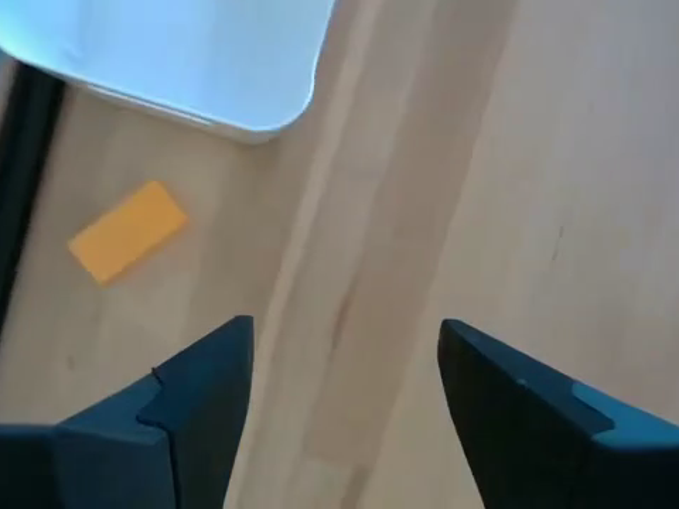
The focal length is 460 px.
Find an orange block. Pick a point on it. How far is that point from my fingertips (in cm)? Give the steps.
Where the fingertips would meet: pixel (349, 339), depth ≈ 11.0 cm
Orange block: pixel (130, 231), depth ≈ 26.8 cm
Ahead = object depth - fingertip depth = 26.8 - 11.0 = 15.8 cm
Right of the fingertips ≈ -11.3 cm
Down from the fingertips ≈ -3.6 cm
Straight-line distance = sqrt(ahead^2 + right^2 + down^2) = sqrt(15.8^2 + (-11.3)^2 + (-3.6)^2) = 19.8 cm
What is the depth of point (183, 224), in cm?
27.9
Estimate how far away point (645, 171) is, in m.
0.301
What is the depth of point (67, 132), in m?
0.273
